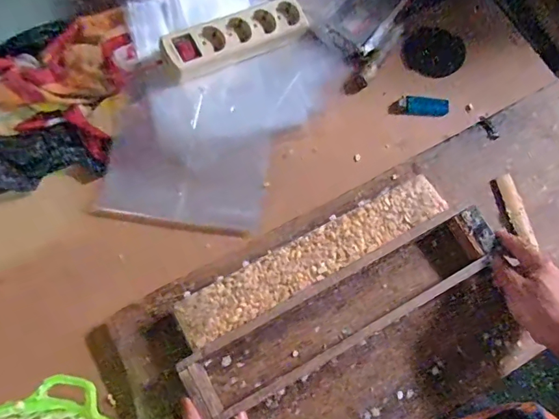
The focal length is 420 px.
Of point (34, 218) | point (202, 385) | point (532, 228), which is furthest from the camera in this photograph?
point (34, 218)

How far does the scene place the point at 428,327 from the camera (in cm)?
52.1

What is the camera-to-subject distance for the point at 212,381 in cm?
50.6

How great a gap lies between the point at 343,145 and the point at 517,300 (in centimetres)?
33.6

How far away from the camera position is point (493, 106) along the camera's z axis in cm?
65.4

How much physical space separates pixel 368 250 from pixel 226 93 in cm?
32.6

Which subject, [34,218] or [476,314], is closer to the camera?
[476,314]

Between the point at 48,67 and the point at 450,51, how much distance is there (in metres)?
0.602

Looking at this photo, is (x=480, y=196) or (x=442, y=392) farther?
(x=480, y=196)

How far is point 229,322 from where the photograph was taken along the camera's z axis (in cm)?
50.1

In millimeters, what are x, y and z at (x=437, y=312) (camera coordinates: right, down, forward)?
(212, 138, 527)

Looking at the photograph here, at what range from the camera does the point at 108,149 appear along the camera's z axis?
26.21 inches

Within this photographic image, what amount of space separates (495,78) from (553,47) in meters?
0.171

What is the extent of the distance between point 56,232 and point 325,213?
37.6 cm

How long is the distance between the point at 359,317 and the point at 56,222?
1.452 feet

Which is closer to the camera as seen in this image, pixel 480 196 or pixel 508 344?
pixel 508 344

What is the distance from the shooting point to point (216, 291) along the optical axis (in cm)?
51.4

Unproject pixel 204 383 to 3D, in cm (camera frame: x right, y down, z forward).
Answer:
(-8.7, 20.8, 49.0)

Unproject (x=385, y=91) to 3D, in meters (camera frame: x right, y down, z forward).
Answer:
(0.173, -0.185, 0.684)

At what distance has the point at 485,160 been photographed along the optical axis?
0.600 meters

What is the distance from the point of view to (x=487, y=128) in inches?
24.56

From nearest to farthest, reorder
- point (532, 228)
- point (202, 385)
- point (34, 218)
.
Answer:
point (202, 385), point (532, 228), point (34, 218)

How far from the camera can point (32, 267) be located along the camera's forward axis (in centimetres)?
61.1
